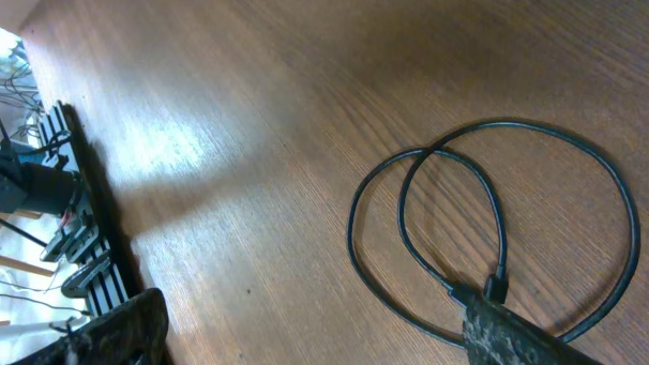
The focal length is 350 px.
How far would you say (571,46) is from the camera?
28.7 centimetres

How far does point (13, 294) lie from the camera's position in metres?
1.905

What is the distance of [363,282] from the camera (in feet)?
1.019

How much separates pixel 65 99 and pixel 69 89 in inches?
0.75

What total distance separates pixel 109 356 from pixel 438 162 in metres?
0.285

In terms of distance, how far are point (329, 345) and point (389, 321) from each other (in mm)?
60

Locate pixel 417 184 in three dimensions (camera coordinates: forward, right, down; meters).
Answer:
(0.312, 0.083, 0.002)

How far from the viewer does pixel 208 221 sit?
40.3cm

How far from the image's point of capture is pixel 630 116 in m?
0.259

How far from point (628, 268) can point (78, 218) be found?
57.1 cm

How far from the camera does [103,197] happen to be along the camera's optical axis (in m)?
0.493

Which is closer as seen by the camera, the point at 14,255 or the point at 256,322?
the point at 256,322

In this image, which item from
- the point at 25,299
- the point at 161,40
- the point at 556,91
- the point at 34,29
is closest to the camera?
the point at 556,91

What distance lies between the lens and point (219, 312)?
0.368m

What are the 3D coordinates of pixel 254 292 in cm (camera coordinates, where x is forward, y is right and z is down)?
(35.5, -7.2, 11.3)

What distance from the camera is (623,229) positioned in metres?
0.245

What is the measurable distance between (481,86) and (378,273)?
0.189 m

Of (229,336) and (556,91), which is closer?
(556,91)

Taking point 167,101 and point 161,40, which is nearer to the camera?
point 167,101

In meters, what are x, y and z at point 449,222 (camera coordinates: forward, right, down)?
(0.293, 0.105, 0.033)

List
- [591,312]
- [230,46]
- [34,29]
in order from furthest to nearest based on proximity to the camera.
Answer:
[34,29], [230,46], [591,312]

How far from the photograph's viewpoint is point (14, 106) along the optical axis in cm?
215.2

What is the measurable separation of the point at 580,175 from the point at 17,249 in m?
2.660
